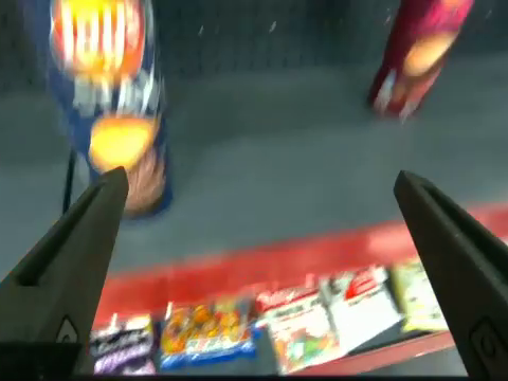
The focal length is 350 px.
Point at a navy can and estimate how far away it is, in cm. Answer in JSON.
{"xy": [93, 35], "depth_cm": 18.3}
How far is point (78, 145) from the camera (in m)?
0.242
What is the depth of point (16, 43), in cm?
40.7
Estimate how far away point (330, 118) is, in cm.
42.2
